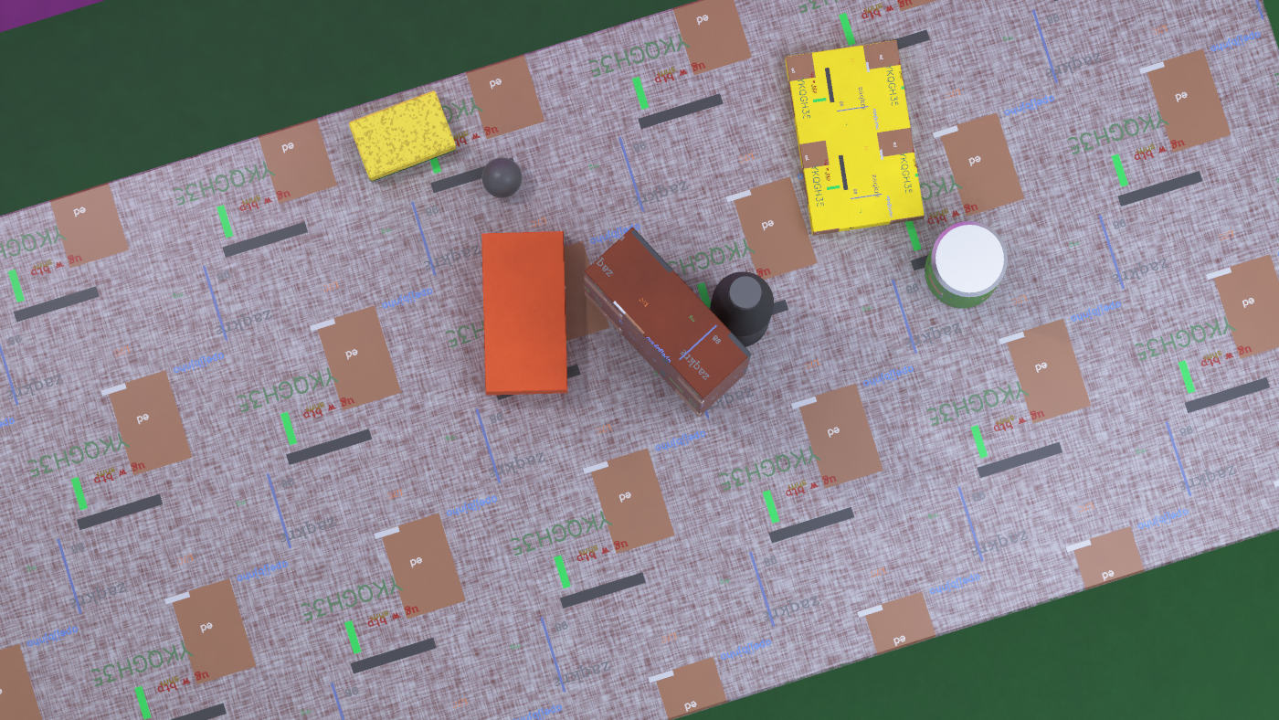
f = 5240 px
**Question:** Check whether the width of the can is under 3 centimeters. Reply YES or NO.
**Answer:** NO

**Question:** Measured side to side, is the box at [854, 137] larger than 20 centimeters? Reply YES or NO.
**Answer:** NO

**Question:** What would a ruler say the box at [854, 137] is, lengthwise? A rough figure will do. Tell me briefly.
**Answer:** Looks like 18 centimeters.

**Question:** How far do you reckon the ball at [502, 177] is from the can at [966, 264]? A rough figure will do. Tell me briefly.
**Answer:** Best guess: 46 centimeters.

